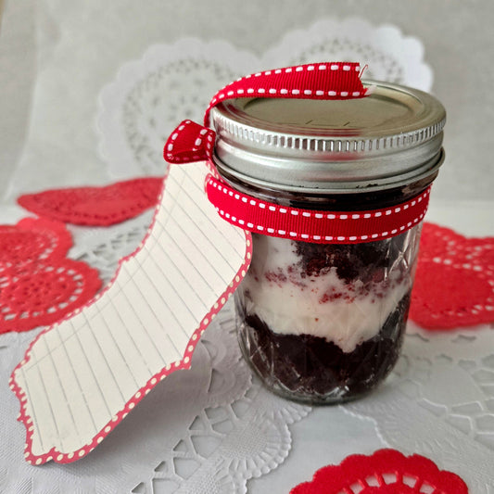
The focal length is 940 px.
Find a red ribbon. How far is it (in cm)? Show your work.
Pixel: (276, 214)
Opposite edges: (209, 103), (391, 236)
Size in the image = √((391 - 209)² + (236 - 103)²) = 225 px
Physical size ≈ 6.9 cm
Distance = focal length · physical size / size in the image = 940 · 6.9 / 225 = 28.8 cm
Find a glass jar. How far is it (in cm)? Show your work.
Pixel: (328, 283)
Opposite edges: (314, 402), (339, 102)
Size in the image = √((339 - 314)² + (402 - 102)²) = 301 px
Physical size ≈ 9.6 cm
Distance = focal length · physical size / size in the image = 940 · 9.6 / 301 = 30.0 cm
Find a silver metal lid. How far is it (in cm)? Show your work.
Pixel: (332, 141)
Opposite edges: (215, 146), (441, 135)
Size in the image = √((441 - 215)² + (146 - 135)²) = 226 px
Physical size ≈ 6.9 cm
Distance = focal length · physical size / size in the image = 940 · 6.9 / 226 = 28.7 cm
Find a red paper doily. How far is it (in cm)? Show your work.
Pixel: (383, 475)
Opposite edges: (290, 492), (457, 475)
Size in the image = √((457 - 290)² + (492 - 475)²) = 168 px
Physical size ≈ 5.3 cm
Distance = focal length · physical size / size in the image = 940 · 5.3 / 168 = 29.7 cm
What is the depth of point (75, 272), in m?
0.410
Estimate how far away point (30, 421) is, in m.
0.320
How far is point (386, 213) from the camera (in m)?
0.286
